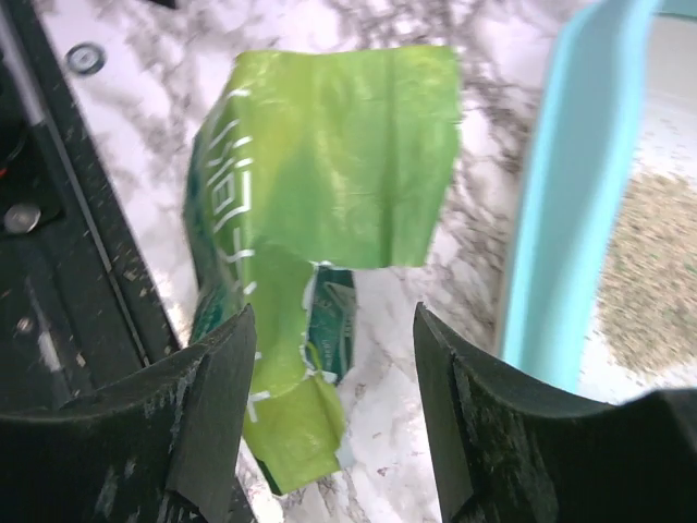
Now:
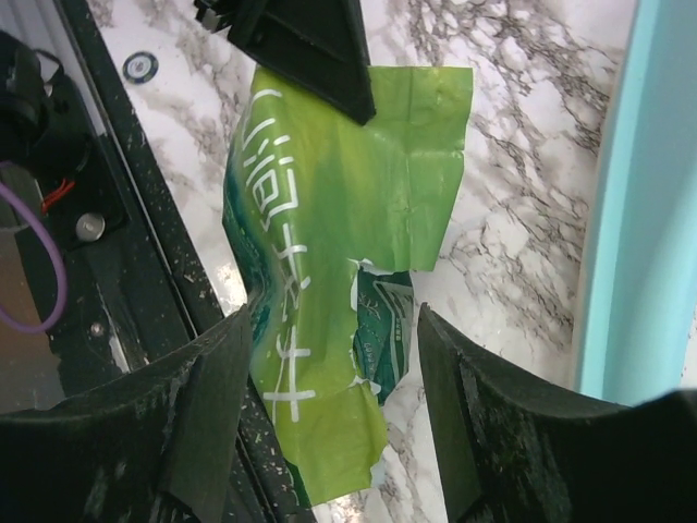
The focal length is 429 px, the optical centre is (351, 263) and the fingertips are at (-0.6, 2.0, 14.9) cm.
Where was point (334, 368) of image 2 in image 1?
[289, 366]
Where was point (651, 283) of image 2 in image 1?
[560, 290]
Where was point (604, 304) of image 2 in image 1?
[522, 309]
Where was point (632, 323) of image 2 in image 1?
[543, 325]
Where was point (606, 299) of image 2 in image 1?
[523, 303]
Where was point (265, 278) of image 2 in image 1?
[216, 277]
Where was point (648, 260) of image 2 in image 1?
[557, 270]
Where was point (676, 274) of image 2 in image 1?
[579, 282]
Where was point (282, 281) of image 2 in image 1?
[230, 284]
